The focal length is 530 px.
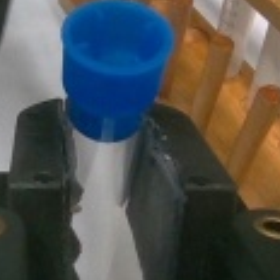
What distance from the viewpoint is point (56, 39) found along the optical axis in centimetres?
31.3

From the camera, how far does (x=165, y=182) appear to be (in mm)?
82

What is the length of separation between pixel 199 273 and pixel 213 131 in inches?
7.34

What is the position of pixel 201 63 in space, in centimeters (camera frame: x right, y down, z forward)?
(3.2, -4.2, 29.4)

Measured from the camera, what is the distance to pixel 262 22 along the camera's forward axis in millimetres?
348

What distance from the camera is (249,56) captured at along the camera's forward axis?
12.75 inches

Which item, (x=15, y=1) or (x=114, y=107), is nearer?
(x=114, y=107)

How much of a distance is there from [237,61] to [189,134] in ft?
0.64

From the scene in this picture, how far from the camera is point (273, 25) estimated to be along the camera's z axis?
219 mm

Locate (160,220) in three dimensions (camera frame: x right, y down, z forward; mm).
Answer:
(3, 13, 84)

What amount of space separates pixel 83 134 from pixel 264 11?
156mm

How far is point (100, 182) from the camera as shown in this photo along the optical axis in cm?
9.2

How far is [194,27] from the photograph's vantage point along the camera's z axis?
0.31 metres

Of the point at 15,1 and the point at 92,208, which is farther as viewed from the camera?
the point at 15,1

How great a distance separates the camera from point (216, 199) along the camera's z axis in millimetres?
76

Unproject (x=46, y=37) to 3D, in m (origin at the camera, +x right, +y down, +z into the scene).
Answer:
(-0.057, -0.063, 0.313)

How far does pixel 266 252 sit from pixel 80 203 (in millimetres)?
37

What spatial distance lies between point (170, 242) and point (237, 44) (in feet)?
0.67

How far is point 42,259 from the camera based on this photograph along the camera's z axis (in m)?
0.08
